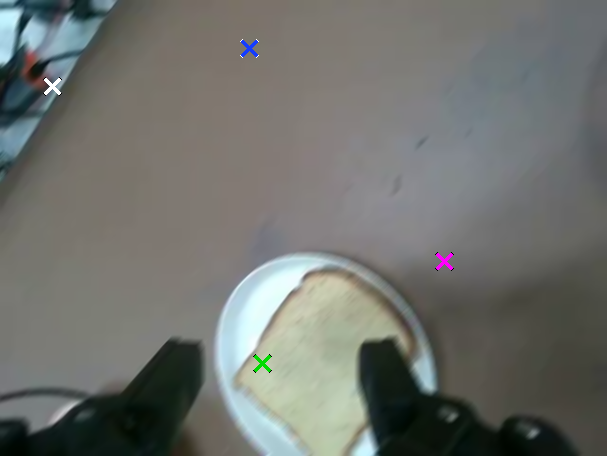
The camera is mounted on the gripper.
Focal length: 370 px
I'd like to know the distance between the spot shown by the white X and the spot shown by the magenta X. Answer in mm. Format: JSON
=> {"result_mm": 482}
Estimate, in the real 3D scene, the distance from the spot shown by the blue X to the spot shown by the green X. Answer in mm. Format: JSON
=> {"result_mm": 269}
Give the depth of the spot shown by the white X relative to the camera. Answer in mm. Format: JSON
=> {"result_mm": 437}
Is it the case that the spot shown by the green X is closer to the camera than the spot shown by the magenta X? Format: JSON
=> {"result": false}
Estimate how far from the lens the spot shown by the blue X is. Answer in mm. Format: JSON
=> {"result_mm": 317}
